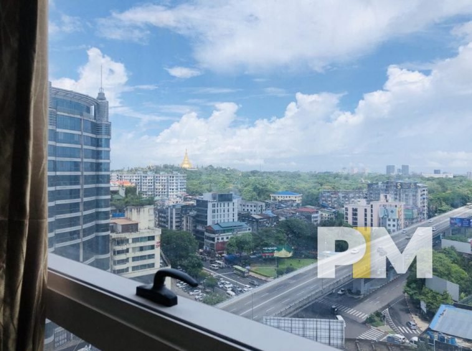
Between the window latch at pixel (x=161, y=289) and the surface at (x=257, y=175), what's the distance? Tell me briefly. Roughly 307 mm.
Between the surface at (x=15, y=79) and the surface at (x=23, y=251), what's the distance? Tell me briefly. Roughly 347 mm.
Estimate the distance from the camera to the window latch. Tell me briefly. About 871 mm.
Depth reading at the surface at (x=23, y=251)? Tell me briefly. 892 mm, roughly.
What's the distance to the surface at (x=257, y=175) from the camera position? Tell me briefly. Roughly 943 mm.
